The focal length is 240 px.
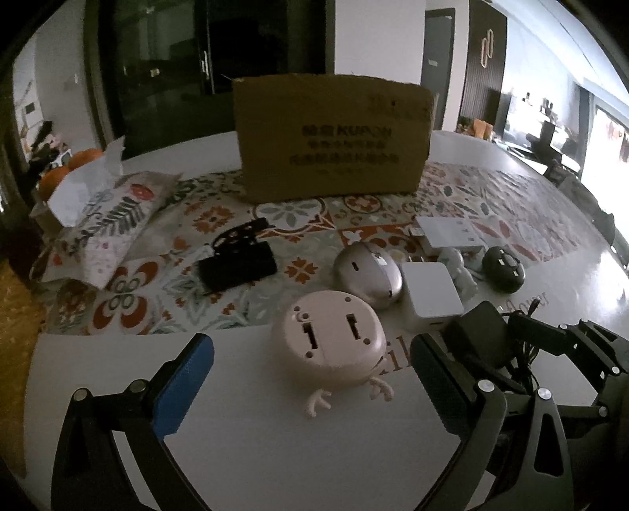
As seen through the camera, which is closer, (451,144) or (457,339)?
(457,339)

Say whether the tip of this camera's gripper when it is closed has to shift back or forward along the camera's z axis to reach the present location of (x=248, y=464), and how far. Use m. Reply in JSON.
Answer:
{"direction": "back", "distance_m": 0.024}

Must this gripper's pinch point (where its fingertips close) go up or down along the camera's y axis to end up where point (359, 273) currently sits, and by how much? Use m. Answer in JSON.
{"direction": "up", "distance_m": 0.030}

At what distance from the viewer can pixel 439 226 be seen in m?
0.232

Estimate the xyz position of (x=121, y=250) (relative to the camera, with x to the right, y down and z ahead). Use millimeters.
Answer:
(-207, -19, 203)

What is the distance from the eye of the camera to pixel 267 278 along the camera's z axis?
0.677 feet

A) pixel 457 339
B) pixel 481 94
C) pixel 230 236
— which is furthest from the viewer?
pixel 481 94

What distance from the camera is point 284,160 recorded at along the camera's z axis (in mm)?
246

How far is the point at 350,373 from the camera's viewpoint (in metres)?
0.118

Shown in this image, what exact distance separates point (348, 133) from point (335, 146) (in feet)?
0.067

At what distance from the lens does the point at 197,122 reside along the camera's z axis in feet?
1.857

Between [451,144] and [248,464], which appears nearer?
[248,464]

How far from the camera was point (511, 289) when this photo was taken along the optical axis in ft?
0.586

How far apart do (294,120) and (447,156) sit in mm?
419

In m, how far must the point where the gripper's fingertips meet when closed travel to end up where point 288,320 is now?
0.017

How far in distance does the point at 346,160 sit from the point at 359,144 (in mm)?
25

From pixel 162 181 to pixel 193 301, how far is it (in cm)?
20.9

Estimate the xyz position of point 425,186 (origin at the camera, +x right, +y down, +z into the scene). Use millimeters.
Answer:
(176, -125, 330)

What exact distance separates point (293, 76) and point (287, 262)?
0.182 metres

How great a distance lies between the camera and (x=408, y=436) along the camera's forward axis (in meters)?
0.117

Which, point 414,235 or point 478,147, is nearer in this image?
point 414,235

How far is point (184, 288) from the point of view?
0.650 ft

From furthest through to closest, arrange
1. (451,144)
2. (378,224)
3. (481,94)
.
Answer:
(481,94)
(451,144)
(378,224)

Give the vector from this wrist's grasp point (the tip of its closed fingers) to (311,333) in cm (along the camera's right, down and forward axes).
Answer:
(0.0, 0.3, 0.6)

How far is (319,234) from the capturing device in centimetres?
24.6

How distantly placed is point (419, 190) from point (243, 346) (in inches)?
12.20

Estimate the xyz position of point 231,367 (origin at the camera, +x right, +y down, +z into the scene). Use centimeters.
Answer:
(-5.6, 7.0, 15.1)
